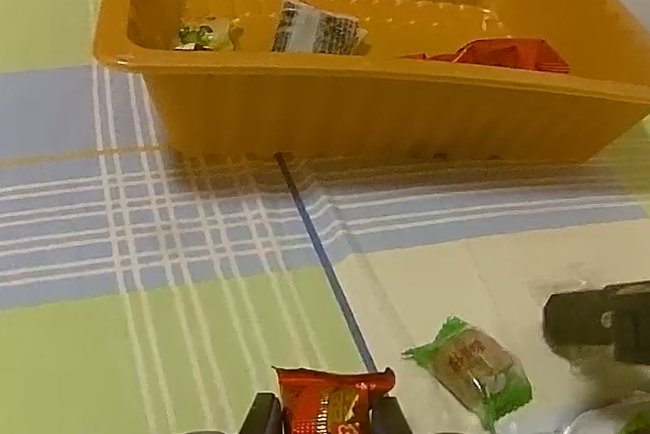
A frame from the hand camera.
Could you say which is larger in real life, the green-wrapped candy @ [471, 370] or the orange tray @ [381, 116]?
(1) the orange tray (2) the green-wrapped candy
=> 1
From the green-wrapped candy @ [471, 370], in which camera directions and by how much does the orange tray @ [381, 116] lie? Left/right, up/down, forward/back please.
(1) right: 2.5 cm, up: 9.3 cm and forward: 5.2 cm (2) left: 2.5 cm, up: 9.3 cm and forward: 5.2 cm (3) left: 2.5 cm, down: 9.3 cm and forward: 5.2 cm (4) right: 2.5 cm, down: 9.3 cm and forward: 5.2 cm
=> 2
